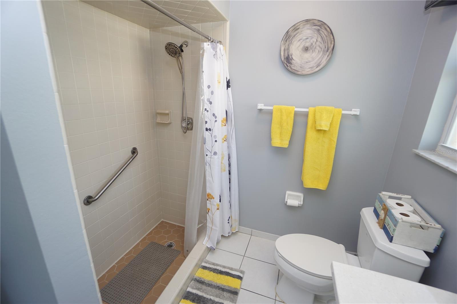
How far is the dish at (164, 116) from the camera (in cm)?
207.5
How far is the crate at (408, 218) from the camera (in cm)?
109.0
